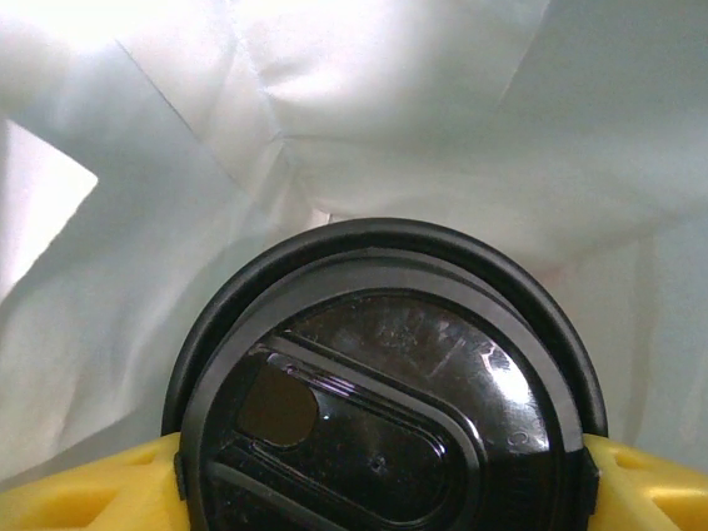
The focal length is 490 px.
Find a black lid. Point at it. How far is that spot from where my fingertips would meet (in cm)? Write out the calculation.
Where the fingertips would meet: pixel (384, 465), depth ≈ 9.3 cm
Black lid: pixel (390, 392), depth ≈ 7.6 cm
Forward = object depth − fingertip depth = 7.6 − 9.3 = -1.7 cm
Right of the fingertips ≈ 0.1 cm
Down from the fingertips ≈ -1.8 cm
Straight-line distance = √(forward² + right² + down²) = √((-1.7)² + 0.1² + (-1.8)²) = 2.5 cm
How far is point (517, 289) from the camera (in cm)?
8.8
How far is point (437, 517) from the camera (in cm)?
7.8
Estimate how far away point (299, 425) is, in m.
0.08
